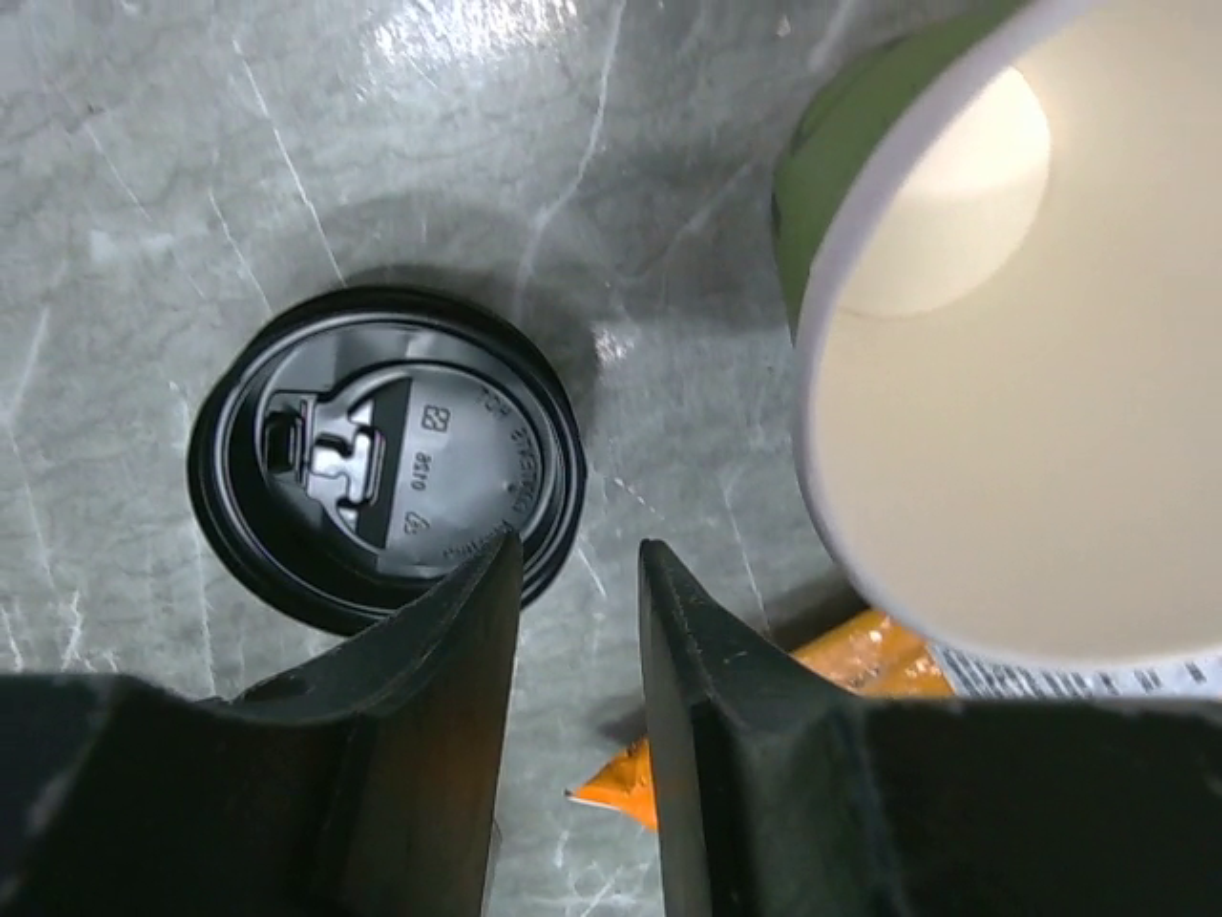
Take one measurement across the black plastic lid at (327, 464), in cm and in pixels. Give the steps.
Physical size ≈ 9.2 cm
Edges: (191, 488), (575, 421)
Size in the image = sqrt((575 - 191)^2 + (488 - 421)^2) = 390 px
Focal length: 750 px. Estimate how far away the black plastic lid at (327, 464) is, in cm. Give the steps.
Depth = focal length * physical size / size in the image = 750 * 9.2 / 390 = 17.7 cm
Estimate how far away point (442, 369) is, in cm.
17.7
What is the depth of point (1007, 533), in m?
0.111
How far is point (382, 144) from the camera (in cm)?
17.4
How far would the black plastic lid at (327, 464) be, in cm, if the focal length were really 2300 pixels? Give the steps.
Depth = focal length * physical size / size in the image = 2300 * 9.2 / 390 = 54.3 cm
